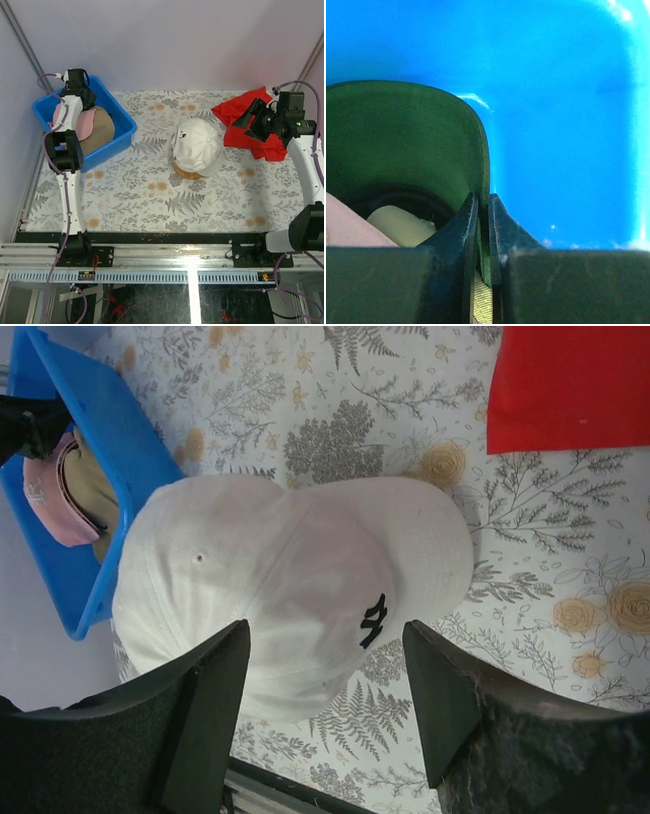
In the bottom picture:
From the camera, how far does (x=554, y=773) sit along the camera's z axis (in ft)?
0.18

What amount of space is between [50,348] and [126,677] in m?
0.59

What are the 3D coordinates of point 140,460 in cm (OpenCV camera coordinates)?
(-25.0, -15.2, 52.5)

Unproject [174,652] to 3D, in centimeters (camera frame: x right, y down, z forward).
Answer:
(-8.7, 4.4, 22.2)

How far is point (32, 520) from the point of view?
2.234 feet

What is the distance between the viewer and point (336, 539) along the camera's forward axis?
0.25m

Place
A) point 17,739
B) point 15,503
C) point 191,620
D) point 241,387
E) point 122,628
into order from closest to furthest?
1. point 17,739
2. point 191,620
3. point 122,628
4. point 241,387
5. point 15,503

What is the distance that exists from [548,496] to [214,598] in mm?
257

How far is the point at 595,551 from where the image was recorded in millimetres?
288

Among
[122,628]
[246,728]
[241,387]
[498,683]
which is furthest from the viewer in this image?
[246,728]

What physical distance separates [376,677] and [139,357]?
598 millimetres

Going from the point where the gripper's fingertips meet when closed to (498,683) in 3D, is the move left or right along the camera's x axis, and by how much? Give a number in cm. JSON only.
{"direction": "right", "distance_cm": 3.7}

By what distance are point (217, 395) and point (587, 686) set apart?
0.51 metres

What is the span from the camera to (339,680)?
0.27m

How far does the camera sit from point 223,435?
0.52 m

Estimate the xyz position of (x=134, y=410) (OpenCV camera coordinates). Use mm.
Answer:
(-300, -255, 609)

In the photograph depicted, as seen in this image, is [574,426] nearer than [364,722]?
Yes

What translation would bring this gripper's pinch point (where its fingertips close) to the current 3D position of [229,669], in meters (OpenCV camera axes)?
(-0.029, 0.010, -0.030)

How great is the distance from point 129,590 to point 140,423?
46.9 centimetres

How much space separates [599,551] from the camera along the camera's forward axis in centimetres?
28.7

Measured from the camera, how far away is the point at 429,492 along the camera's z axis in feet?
1.00

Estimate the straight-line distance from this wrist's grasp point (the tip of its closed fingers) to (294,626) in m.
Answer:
0.07

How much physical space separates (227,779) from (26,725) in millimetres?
671

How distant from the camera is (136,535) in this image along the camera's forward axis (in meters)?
0.23

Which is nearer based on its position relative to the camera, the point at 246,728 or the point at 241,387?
the point at 241,387

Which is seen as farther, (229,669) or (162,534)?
(162,534)

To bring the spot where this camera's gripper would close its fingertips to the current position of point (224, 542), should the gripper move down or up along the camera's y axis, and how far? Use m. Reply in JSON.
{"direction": "up", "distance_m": 0.036}
